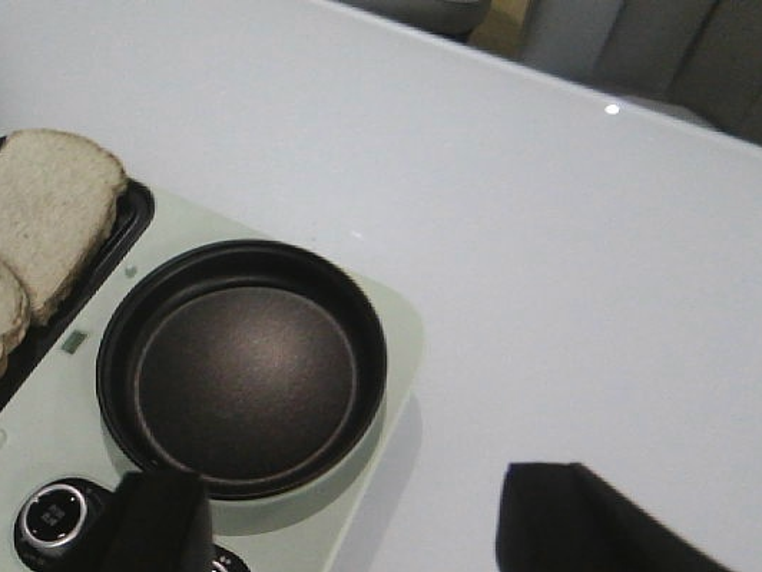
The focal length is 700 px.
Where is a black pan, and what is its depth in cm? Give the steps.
Location: (241, 373)
Opposite edges: (114, 314), (371, 420)
Apparent span = sqrt((371 - 114)^2 + (420 - 314)^2) = 278 px
Real span ≈ 16.2 cm
Depth = focal length * real span / apparent span = 700 * 16.2 / 278 = 40.8 cm
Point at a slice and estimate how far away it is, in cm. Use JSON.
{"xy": [36, 201], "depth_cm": 45.8}
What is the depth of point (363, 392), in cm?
40.8
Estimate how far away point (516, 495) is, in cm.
10.0
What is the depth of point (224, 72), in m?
0.63
